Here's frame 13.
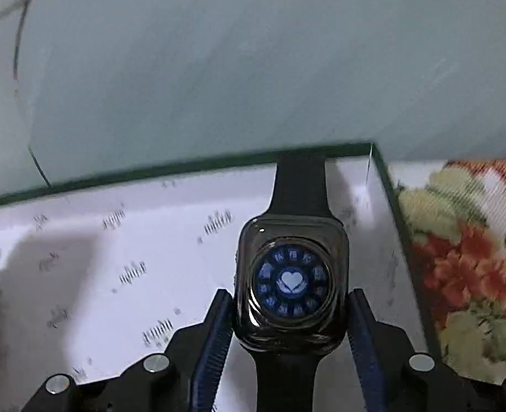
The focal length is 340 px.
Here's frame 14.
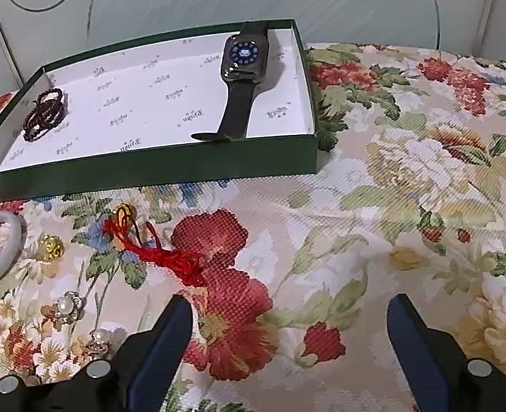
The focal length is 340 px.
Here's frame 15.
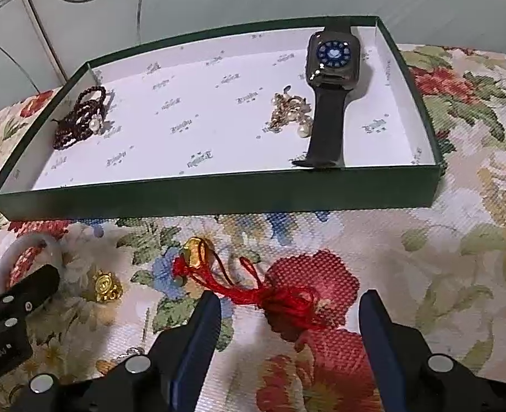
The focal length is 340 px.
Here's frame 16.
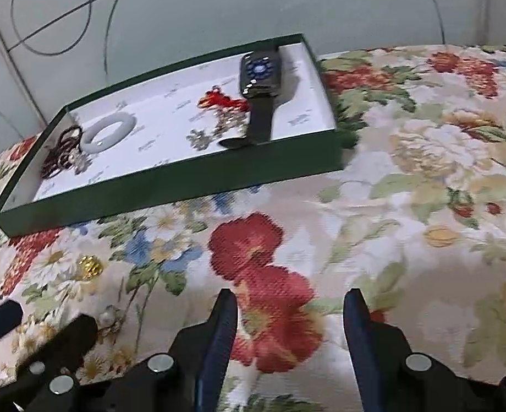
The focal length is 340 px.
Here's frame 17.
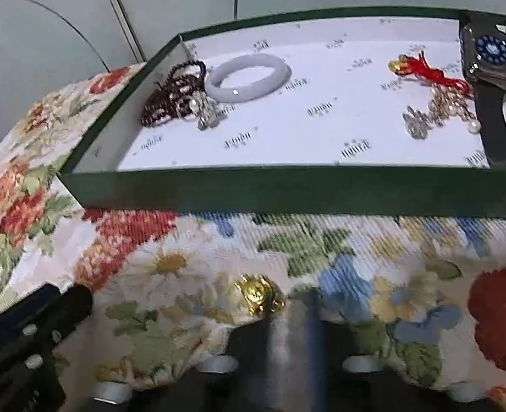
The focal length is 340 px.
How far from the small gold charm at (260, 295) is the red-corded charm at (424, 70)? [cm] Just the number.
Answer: 18.6
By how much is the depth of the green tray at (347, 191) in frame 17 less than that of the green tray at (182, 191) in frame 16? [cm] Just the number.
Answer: 9.6
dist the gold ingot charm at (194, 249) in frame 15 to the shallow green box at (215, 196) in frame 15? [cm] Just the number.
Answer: 3.1
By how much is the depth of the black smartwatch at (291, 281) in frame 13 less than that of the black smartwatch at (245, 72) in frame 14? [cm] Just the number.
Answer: 17.1
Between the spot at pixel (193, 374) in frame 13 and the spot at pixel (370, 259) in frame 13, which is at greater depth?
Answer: spot at pixel (370, 259) in frame 13
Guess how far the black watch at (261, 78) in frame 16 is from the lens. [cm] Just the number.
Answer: 29.1
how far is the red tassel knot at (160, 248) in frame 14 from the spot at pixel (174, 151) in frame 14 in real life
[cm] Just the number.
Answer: 6.1
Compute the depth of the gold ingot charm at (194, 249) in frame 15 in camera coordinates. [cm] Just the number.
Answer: 18.4
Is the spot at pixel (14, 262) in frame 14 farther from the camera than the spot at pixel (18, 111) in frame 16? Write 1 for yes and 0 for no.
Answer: 0
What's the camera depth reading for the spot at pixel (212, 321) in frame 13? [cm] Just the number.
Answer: 9.6
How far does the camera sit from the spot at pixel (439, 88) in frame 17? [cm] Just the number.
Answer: 19.7
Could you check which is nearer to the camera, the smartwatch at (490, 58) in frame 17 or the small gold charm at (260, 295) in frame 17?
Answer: small gold charm
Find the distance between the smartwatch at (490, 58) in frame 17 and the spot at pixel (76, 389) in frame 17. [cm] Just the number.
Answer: 31.0
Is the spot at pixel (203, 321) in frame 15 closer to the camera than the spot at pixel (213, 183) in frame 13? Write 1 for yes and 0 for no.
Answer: 1
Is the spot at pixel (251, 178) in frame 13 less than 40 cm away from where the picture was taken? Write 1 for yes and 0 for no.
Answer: 1
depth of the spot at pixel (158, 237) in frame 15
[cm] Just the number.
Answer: 20.0
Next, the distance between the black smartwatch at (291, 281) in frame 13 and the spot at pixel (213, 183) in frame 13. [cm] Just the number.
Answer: 10.3
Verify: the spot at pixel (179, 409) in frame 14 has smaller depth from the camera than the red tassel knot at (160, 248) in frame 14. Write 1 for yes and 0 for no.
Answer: 1
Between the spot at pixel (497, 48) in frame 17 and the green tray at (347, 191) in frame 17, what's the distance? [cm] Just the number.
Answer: 15.8
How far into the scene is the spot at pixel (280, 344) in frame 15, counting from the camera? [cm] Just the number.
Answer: 14.6
